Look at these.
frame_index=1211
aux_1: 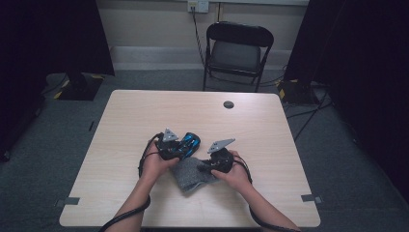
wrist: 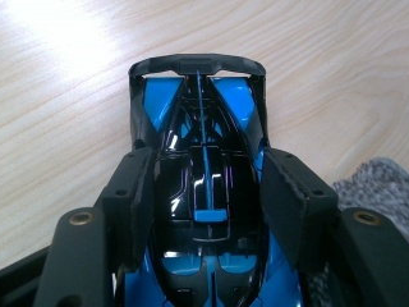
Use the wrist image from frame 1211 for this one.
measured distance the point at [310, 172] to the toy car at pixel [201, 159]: 3 cm
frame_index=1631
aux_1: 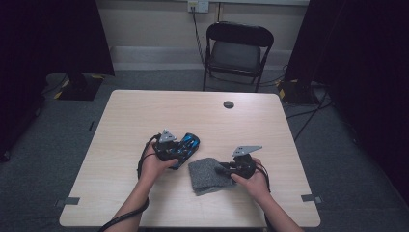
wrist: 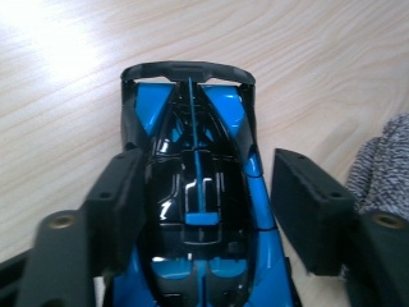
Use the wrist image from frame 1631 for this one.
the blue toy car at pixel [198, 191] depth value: 9 cm
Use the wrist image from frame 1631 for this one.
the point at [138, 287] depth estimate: 8 cm
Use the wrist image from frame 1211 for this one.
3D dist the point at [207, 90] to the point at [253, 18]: 14 cm
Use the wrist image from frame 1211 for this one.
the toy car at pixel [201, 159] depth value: 9 cm
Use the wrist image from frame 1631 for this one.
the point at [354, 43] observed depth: 25 cm
